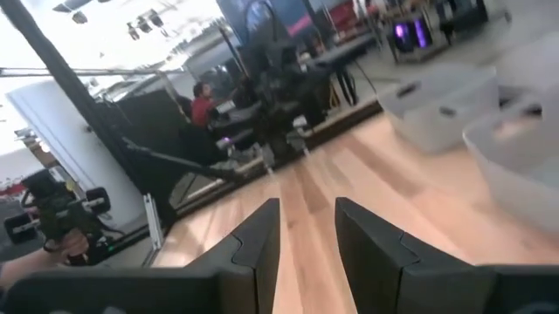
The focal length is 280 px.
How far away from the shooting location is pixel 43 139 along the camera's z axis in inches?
117.44

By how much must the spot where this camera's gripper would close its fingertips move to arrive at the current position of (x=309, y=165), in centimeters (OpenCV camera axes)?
(5.6, -0.3, 55.7)

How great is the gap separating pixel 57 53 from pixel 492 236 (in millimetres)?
855

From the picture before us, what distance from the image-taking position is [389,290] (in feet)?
0.209

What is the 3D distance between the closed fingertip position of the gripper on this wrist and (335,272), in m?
0.259

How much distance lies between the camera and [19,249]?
660 millimetres

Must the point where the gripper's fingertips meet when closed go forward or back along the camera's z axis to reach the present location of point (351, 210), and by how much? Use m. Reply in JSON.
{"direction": "back", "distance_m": 0.017}

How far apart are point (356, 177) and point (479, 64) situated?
3574mm

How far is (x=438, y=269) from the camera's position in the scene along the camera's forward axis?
2.22 inches

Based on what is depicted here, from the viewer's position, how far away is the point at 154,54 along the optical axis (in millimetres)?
4061

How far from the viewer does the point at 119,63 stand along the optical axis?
3.949m

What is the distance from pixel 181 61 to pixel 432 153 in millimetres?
4378

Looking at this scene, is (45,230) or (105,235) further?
(105,235)

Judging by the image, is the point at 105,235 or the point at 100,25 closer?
the point at 105,235

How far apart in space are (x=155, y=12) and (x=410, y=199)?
457.6 cm

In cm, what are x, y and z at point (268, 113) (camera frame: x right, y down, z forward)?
(-3.2, -11.1, 70.2)

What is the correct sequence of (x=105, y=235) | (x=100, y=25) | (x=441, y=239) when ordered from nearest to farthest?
(x=441, y=239) → (x=105, y=235) → (x=100, y=25)

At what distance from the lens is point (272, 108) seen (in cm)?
69.8

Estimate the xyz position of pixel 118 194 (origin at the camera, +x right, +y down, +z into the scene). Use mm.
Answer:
(-1950, 424, 3362)

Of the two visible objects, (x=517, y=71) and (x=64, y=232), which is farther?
(x=517, y=71)

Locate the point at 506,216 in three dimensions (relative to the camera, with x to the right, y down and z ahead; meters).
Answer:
(0.230, 0.059, 0.286)

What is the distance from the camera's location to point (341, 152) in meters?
0.639

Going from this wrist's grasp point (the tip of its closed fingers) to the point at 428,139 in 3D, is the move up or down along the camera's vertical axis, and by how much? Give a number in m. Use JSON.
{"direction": "up", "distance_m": 0.049}

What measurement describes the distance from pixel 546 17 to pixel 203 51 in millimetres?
4459

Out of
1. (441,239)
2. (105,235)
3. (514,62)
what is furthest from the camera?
(514,62)

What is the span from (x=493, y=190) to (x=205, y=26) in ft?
15.054

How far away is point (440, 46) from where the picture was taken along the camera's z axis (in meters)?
4.634
